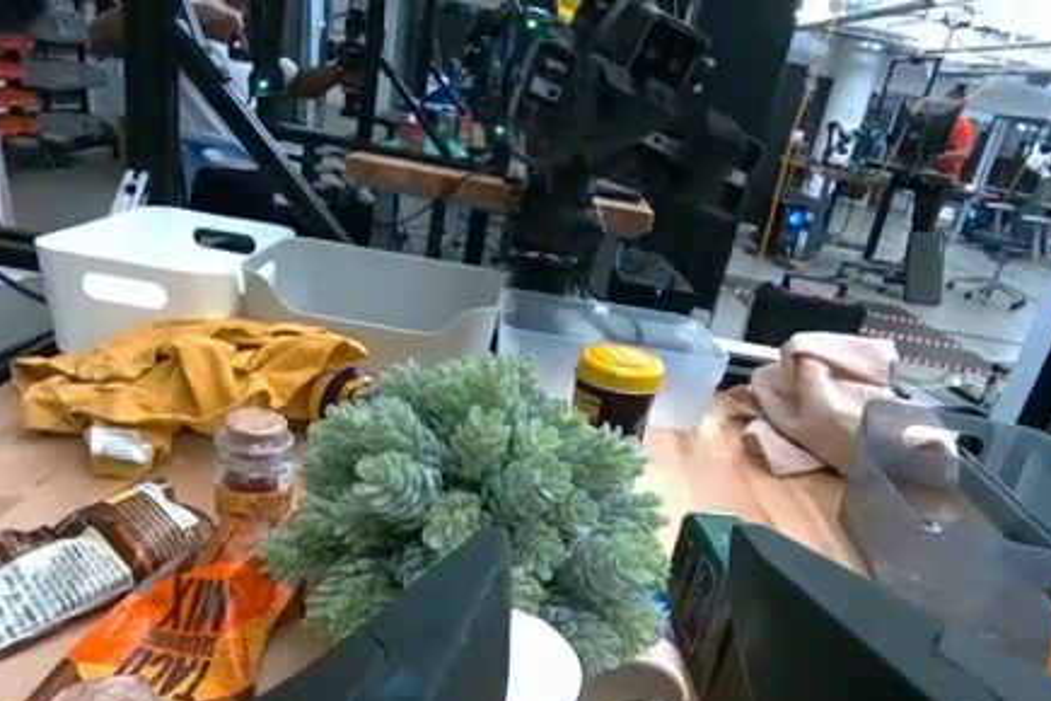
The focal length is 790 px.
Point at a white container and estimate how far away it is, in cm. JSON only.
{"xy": [134, 267], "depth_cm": 54.1}
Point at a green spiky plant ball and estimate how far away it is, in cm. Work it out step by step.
Position in the image: (450, 458)
Opposite edges: (302, 482), (656, 529)
Size in the image = sqrt((656 - 302)^2 + (529 - 482)^2) = 357 px
Physical size ≈ 12.9 cm
Distance from the camera = focal length * physical size / size in the image = 790 * 12.9 / 357 = 28.5 cm
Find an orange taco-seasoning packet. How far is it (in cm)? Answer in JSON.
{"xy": [196, 678], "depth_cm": 30.5}
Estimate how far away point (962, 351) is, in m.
4.335
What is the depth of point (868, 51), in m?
4.415
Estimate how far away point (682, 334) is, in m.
0.689
